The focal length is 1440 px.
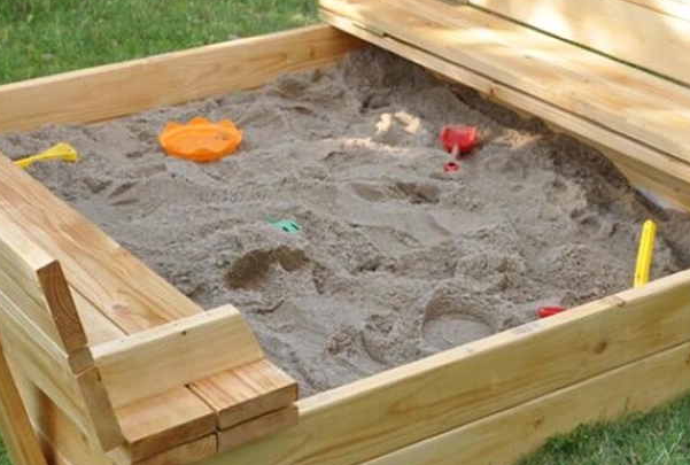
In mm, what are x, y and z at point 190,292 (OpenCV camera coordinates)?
(-383, 147, 3550)

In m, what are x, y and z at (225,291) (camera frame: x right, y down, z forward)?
(-0.29, 0.14, 3.55)

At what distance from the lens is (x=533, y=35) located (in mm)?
4664

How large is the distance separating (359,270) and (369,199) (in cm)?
47

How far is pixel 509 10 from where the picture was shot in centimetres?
481

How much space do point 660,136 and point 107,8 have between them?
10.2 feet

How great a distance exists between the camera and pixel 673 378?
339cm

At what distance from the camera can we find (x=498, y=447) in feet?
10.2

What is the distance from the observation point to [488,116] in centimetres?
470

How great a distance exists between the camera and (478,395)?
9.91 ft

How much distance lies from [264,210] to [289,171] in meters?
0.34

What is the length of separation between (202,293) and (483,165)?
1.18 m

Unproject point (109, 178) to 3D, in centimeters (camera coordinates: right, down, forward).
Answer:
(-69, -16, 417)

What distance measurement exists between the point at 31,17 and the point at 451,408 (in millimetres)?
3663

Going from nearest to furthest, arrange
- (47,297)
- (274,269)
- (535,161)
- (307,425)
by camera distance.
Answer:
(47,297), (307,425), (274,269), (535,161)

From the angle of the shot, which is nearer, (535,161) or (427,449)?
(427,449)

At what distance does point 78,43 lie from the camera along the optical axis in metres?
5.72

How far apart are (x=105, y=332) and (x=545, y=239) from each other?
4.92ft

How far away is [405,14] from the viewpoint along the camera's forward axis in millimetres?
4882

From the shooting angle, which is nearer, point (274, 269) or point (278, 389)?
point (278, 389)

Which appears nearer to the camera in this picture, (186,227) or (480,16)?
(186,227)

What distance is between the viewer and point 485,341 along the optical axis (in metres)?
3.01

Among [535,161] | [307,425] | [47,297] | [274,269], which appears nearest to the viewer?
[47,297]
